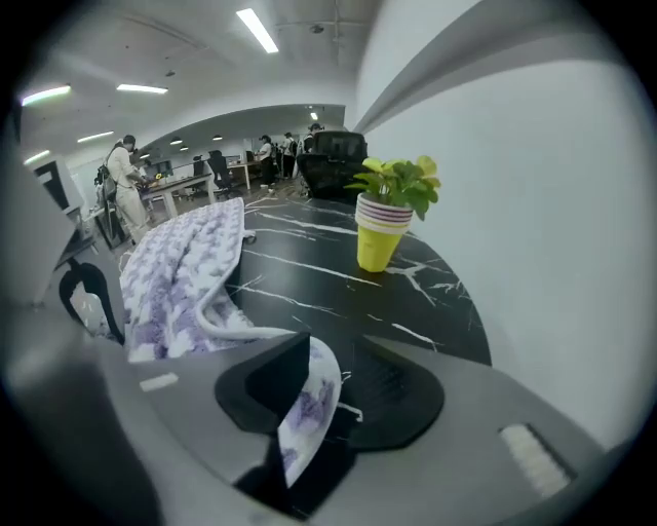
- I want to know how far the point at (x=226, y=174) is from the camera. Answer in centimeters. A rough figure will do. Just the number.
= 284
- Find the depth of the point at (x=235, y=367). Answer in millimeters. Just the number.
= 50
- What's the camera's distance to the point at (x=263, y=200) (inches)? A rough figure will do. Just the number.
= 21
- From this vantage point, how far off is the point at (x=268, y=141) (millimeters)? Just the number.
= 3704
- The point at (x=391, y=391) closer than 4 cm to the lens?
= nope
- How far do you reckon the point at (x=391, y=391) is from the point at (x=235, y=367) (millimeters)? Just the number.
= 74
